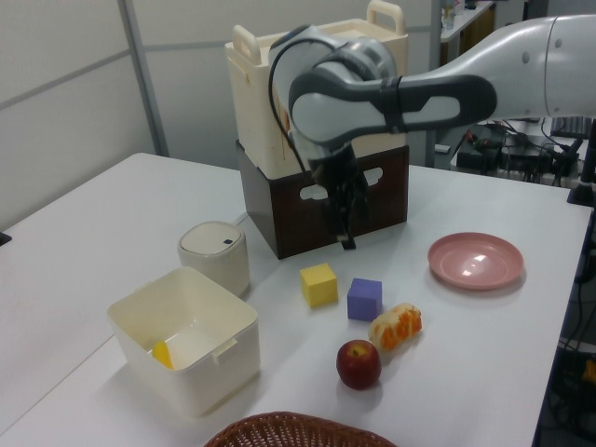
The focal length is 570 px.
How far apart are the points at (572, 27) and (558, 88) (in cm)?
6.3
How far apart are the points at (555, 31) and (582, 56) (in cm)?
4.3
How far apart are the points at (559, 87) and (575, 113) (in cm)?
4.2
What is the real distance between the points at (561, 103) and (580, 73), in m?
0.04
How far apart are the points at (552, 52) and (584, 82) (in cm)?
4.5
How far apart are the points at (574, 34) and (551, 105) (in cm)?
7.5
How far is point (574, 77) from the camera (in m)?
0.59
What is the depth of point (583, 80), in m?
0.59
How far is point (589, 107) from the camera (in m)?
0.61
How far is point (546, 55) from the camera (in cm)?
60.1
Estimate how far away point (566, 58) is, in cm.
59.0
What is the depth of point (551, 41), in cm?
60.0
